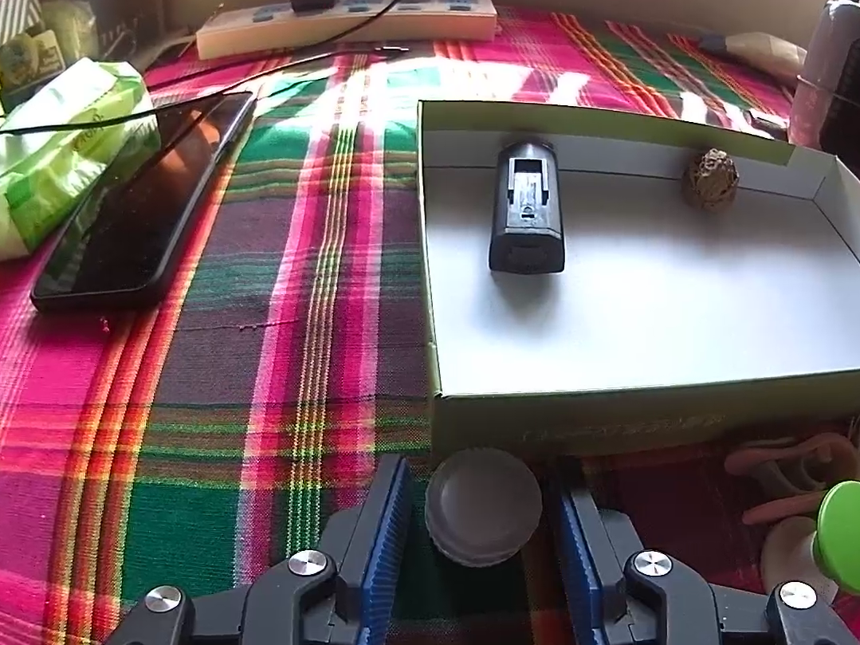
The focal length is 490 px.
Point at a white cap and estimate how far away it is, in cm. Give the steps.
Pixel: (481, 499)
Edge pixels: (426, 507), (541, 507)
Span in the image = 541 - 426 = 115 px
Actual span ≈ 2.7 cm
Distance = focal length × actual span / span in the image = 490 × 2.7 / 115 = 11.5 cm
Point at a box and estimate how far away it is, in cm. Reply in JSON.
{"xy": [685, 323], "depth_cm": 16.9}
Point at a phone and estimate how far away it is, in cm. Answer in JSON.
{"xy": [113, 258], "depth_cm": 15.5}
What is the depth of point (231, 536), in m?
0.11
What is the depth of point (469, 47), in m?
0.33
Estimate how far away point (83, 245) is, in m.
0.16
